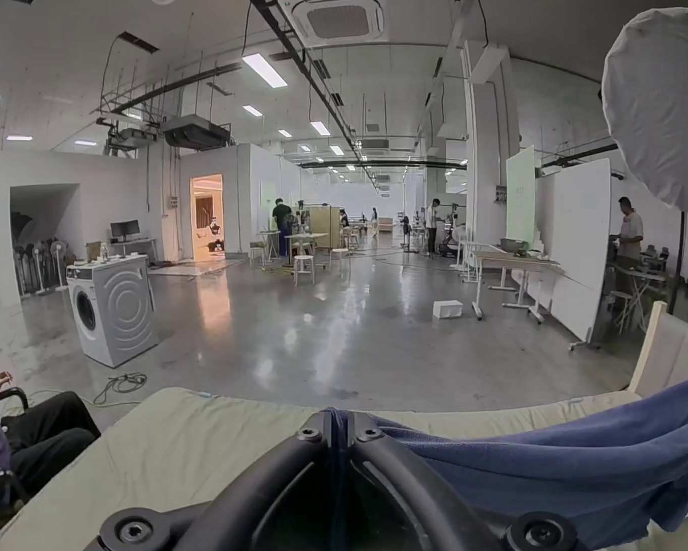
How much distance separates the camera from the surface at column 442, row 55? Roughly is fine.
=> 16 feet
How much distance separates the camera from the surface at column 178, row 139? Roughly is fine.
=> 18 feet
How much distance separates the camera from the surface at column 505, row 137? Roughly is fine.
=> 16 feet
How much distance separates the camera from the surface at column 258, row 45? Roughly is fine.
=> 12 feet
How much distance separates the camera from the surface at column 218, row 98? Roughly is fine.
=> 19 feet
How much distance separates the camera from the surface at column 443, row 240? Roughly is fine.
=> 23 feet
Let me check the distance from the surface at column 443, row 240 to the surface at column 442, row 55. Roughly is fine.
=> 15 feet
